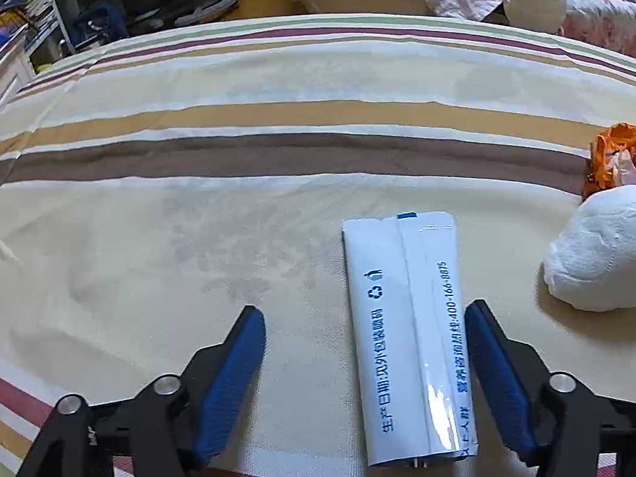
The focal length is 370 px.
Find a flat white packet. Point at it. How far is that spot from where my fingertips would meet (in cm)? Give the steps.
Where the fingertips would meet: at (363, 315), depth: about 13.1 cm
Flat white packet: at (410, 337), depth: about 10.5 cm
Forward = object depth - fingertip depth = 10.5 - 13.1 = -2.6 cm
Right of the fingertips: about 1.4 cm
Down from the fingertips: about 0.1 cm
Straight-line distance = sqrt(forward^2 + right^2 + down^2) = sqrt((-2.6)^2 + 1.4^2 + 0.1^2) = 3.0 cm
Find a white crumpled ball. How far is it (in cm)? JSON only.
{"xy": [621, 253], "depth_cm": 10.1}
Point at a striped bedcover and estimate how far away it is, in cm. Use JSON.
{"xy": [179, 176], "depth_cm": 16.5}
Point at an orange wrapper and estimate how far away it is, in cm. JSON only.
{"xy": [626, 159], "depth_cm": 12.6}
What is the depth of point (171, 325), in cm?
12.0
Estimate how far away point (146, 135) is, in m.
0.187
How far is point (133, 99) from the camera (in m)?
0.214
